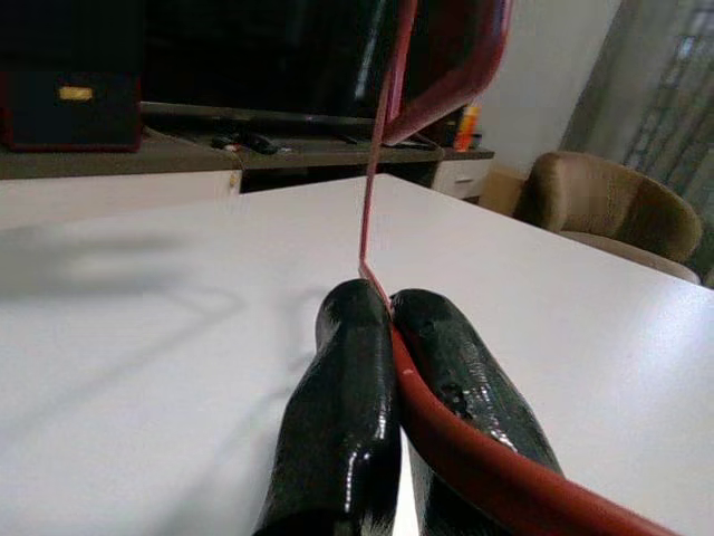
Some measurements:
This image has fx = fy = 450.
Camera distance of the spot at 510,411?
6.0 centimetres
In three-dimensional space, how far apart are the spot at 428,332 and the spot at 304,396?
2.2 centimetres
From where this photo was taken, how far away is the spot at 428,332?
7.0 centimetres
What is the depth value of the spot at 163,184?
101.4 centimetres
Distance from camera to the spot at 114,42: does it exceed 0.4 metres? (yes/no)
yes
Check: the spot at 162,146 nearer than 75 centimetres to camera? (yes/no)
no
